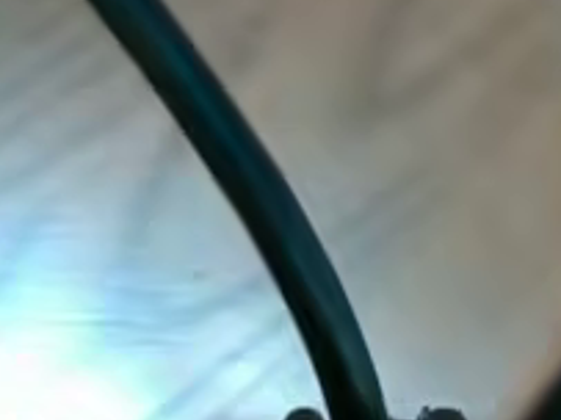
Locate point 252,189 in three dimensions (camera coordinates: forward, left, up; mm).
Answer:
(94, 3, 2)

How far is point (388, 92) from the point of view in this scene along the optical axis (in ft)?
0.952

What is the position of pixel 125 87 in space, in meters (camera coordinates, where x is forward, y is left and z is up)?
(0.246, 0.041, 0.033)

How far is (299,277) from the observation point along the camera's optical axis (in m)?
0.094

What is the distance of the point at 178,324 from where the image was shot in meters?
0.271

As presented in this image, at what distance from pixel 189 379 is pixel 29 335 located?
51mm

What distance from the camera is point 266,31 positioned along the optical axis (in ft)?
0.863

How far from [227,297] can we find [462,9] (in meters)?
0.123

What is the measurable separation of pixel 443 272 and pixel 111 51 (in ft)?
0.473

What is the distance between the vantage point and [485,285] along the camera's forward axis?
0.332 m

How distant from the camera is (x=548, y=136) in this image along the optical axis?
332mm

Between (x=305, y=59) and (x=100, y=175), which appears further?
(x=305, y=59)

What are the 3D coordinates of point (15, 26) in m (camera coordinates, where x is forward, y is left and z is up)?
(0.228, 0.065, 0.046)

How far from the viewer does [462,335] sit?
1.087 feet

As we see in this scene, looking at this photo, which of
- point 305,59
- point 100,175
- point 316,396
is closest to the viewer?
point 100,175

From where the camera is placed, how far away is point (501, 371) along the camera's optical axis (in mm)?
346

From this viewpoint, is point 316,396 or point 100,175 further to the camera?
point 316,396

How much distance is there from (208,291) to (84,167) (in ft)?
0.179

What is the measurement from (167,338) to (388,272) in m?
0.080

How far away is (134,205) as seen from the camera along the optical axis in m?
0.255

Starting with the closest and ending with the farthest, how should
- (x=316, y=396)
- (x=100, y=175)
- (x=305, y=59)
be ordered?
(x=100, y=175), (x=305, y=59), (x=316, y=396)

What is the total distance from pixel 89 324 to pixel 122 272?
0.055 ft
